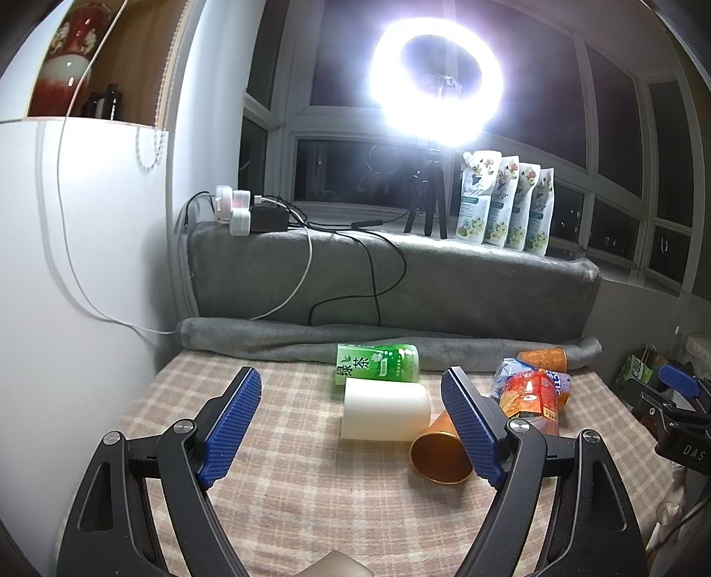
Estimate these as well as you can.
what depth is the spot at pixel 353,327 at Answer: around 44.7 centimetres
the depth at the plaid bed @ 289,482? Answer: around 22.3 centimetres
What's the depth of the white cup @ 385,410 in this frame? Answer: around 26.7 centimetres
